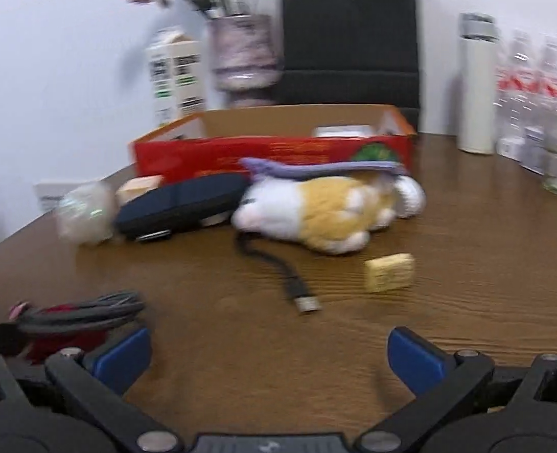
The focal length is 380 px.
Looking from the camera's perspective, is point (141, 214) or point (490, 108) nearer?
point (141, 214)

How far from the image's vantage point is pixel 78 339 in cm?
18.7

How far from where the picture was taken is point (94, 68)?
2.900 feet

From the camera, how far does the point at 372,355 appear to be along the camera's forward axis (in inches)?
7.94

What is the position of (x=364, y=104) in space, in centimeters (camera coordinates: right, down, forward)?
(13.4, -19.1, 56.4)

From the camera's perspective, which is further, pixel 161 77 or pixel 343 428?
pixel 161 77

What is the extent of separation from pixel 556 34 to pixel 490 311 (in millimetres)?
649

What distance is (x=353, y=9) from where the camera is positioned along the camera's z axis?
554 mm

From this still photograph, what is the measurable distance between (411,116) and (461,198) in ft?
0.831

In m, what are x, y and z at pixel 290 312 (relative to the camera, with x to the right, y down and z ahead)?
(0.008, 0.055, 0.243)

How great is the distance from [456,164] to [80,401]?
0.544 m

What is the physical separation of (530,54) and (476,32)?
0.182 metres

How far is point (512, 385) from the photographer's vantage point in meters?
0.076

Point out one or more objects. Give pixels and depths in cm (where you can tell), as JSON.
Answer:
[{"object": "white flask", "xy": [477, 83], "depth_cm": 50.5}, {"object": "black paper bag", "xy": [348, 29], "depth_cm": 57.1}, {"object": "brown table", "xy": [499, 280], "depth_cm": 25.1}, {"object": "black USB cable", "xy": [284, 274]}, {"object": "yellow eraser", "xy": [389, 273], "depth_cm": 24.8}, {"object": "dark blue case", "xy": [180, 206], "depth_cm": 34.1}]

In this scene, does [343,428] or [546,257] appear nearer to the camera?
[343,428]

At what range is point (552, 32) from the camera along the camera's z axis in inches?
20.31

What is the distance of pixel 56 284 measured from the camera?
0.950ft

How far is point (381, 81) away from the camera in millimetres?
588
